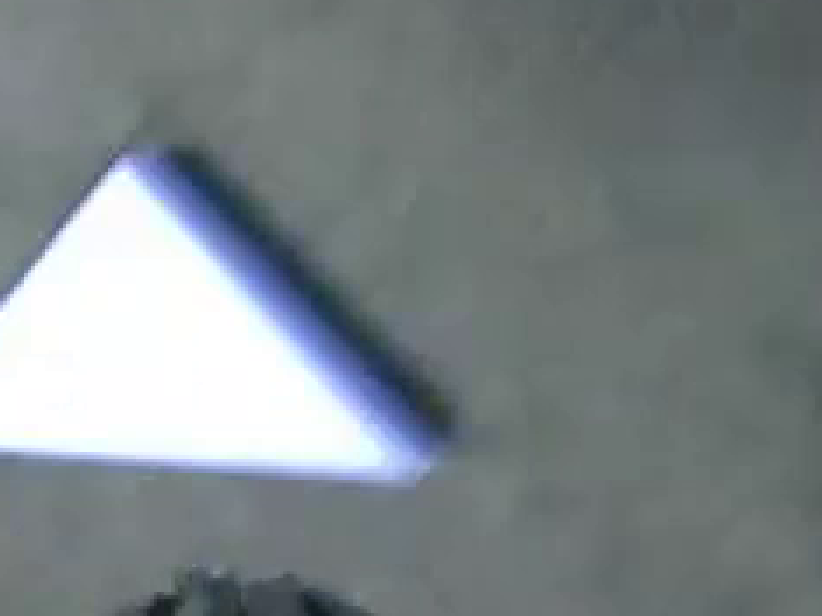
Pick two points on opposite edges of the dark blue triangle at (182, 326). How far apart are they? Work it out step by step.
Physical size ≈ 3.8 cm
Opposite edges: (172, 468), (195, 161)
Size in the image = √((195 − 172)² + (468 − 161)²) = 308 px
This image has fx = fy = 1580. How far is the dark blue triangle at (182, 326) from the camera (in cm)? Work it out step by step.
Distance from the camera = focal length × physical size ÷ size in the image = 1580 × 3.8 ÷ 308 = 19.5 cm
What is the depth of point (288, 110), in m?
0.18
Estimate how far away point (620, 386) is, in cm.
17.8
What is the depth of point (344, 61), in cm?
18.0
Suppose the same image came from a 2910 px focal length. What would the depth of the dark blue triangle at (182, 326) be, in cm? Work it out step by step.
Distance from the camera = focal length × physical size ÷ size in the image = 2910 × 3.8 ÷ 308 = 35.9 cm
